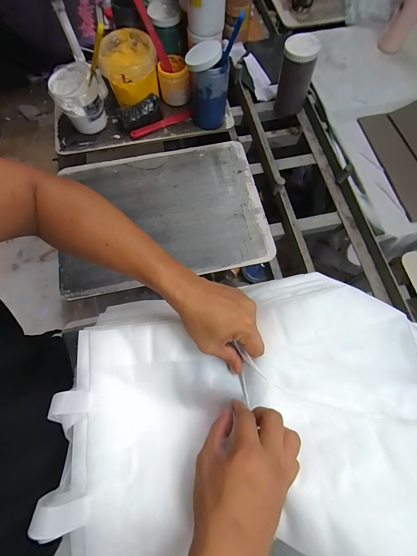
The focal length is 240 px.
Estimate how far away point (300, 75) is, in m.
0.674
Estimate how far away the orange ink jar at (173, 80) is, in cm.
74.6
